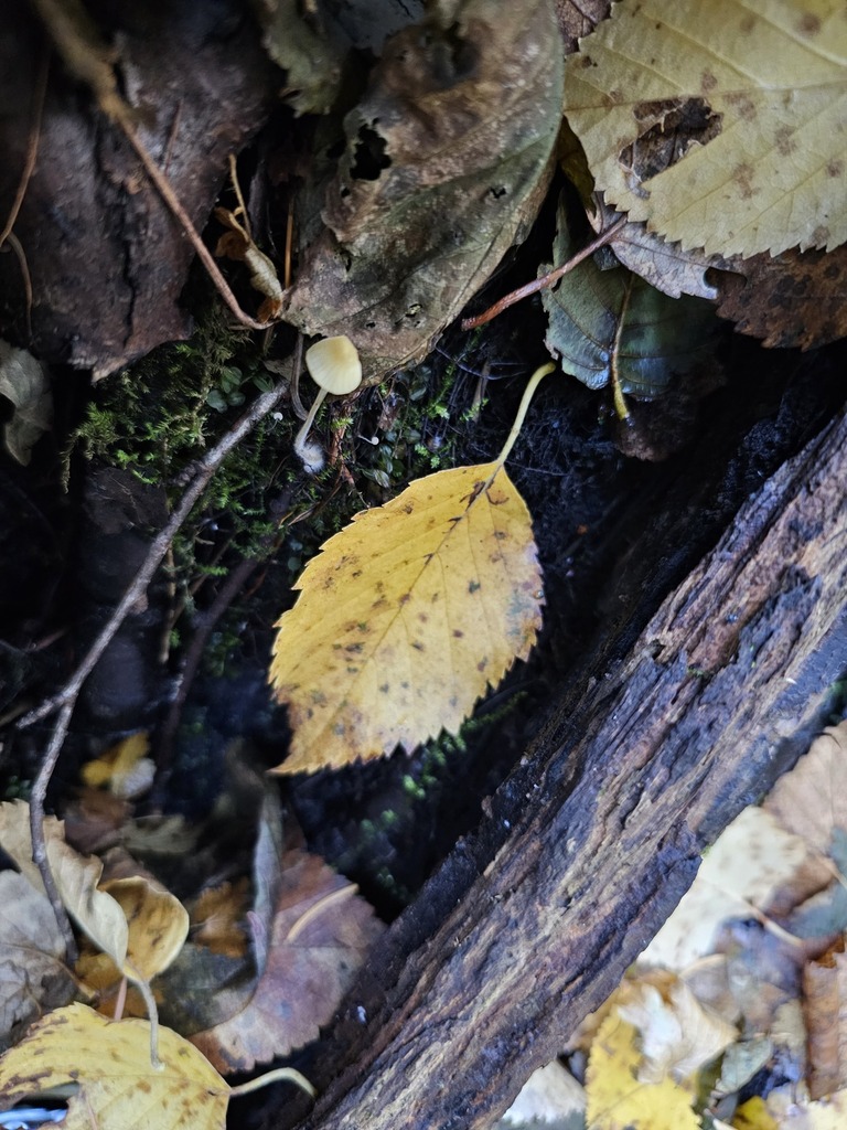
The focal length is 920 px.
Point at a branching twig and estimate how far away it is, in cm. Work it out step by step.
Pixel: (118, 619)
Edges: (50, 899), (280, 384)
Apparent size = √((280 − 50)² + (899 − 384)²) = 564 px
True size ≈ 8.4 cm
Distance = focal length × true size / apparent size = 920 × 8.4 / 564 = 13.7 cm
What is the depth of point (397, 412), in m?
0.138
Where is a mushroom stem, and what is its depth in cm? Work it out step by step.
Pixel: (307, 428)
Edges: (300, 458), (320, 388)
Apparent size = √((320 − 300)² + (458 − 388)²) = 73 px
True size ≈ 1.0 cm
Distance = focal length × true size / apparent size = 920 × 1.0 / 73 = 12.6 cm
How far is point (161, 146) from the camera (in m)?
0.104
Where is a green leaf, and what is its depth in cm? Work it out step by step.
Pixel: (621, 324)
Edges: (554, 288), (698, 365)
Apparent size = √((698 − 554)² + (365 − 288)²) = 163 px
True size ≈ 2.5 cm
Distance = focal length × true size / apparent size = 920 × 2.5 / 163 = 14.1 cm
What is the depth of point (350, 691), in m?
0.147
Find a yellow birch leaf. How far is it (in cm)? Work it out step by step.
Pixel: (408, 618)
Edges: (281, 771), (516, 489)
Apparent size = √((516 − 281)² + (771 − 489)²) = 367 px
True size ≈ 5.8 cm
Distance = focal length × true size / apparent size = 920 × 5.8 / 367 = 14.5 cm
